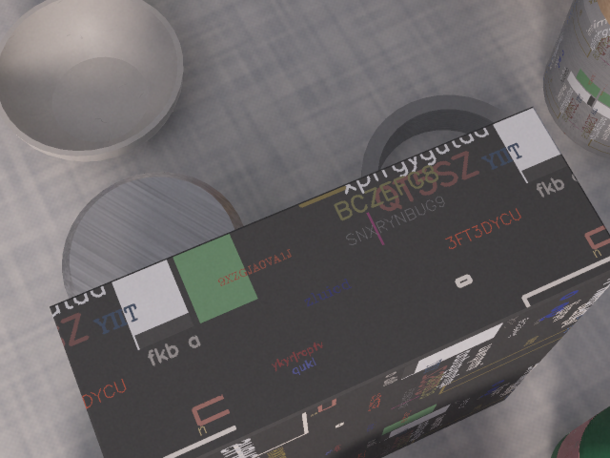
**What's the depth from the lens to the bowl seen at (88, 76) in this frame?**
0.525 meters

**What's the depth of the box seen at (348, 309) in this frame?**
0.266 meters

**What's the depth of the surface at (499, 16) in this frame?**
0.539 meters

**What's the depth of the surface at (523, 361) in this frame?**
0.359 meters

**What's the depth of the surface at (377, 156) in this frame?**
0.482 meters

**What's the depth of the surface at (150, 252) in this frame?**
0.374 meters

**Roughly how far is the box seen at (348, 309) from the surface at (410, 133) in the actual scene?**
0.255 meters

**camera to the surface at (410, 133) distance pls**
0.506 meters

